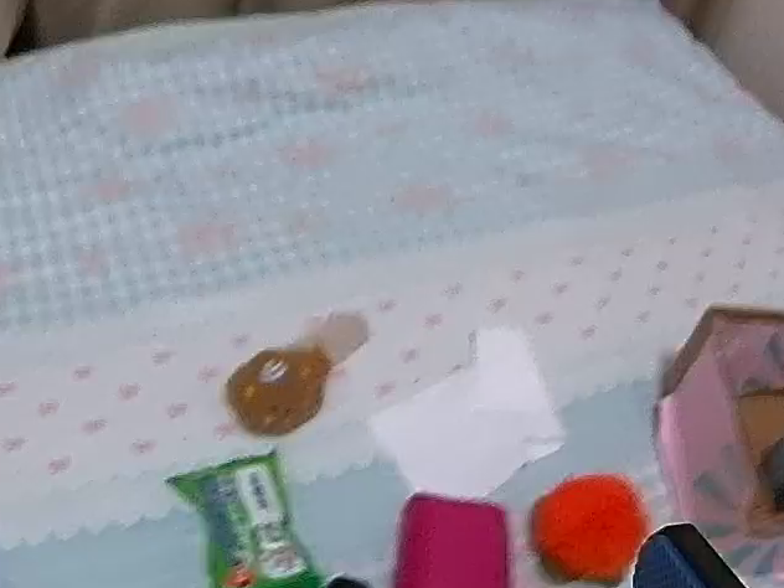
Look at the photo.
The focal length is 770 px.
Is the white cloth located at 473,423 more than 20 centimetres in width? No.
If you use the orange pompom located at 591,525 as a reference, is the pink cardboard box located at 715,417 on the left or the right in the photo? Right.
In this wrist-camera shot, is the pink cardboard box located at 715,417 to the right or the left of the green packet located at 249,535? Right.
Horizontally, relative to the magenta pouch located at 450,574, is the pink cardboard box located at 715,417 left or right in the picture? Right.
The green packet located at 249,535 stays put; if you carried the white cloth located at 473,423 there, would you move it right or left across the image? Left.
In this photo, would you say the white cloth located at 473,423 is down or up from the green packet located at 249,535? Up.
